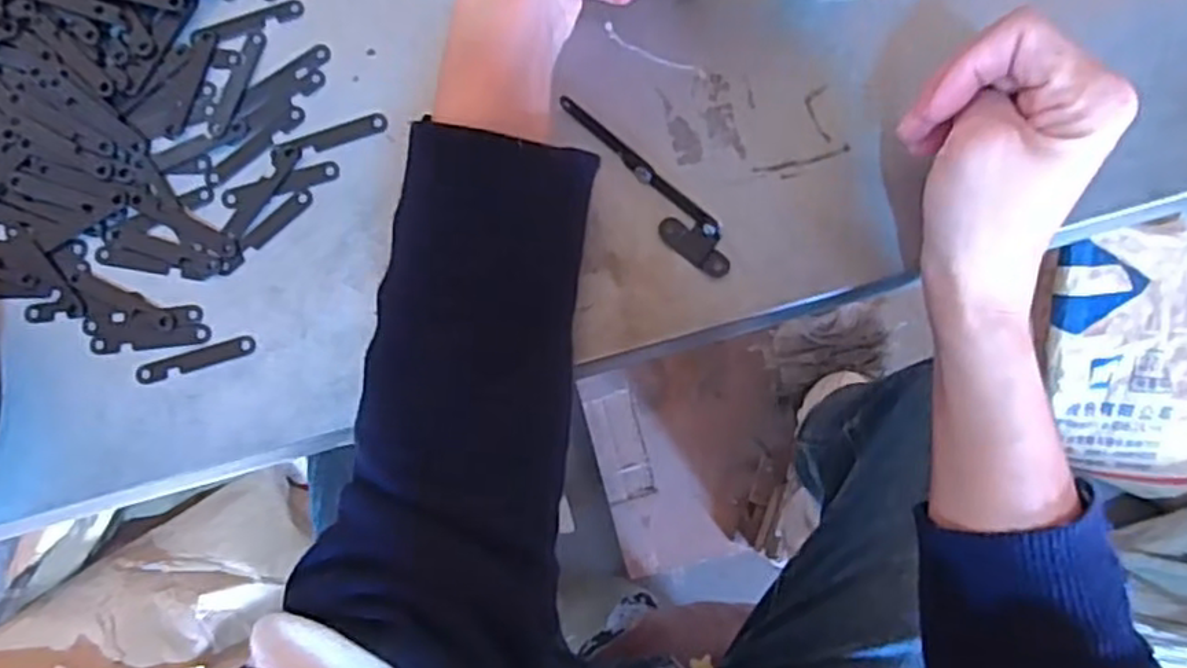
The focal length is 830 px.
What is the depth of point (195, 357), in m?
0.355
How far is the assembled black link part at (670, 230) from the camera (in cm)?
35.3
